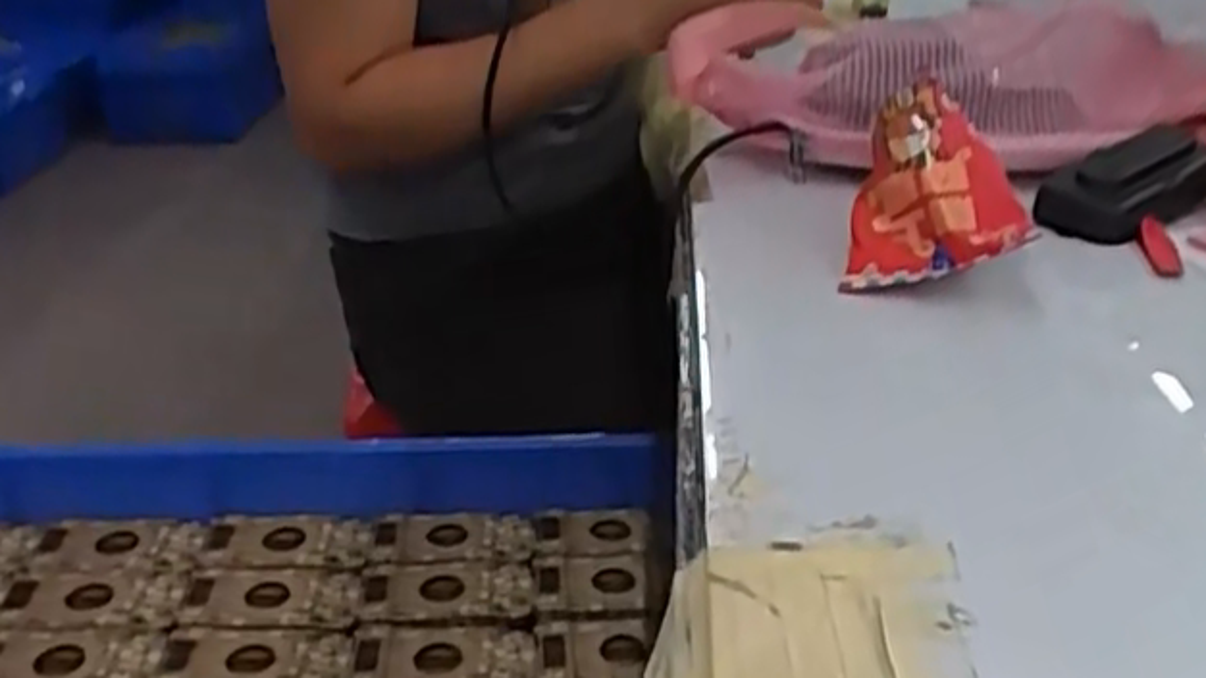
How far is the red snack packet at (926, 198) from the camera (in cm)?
55.9
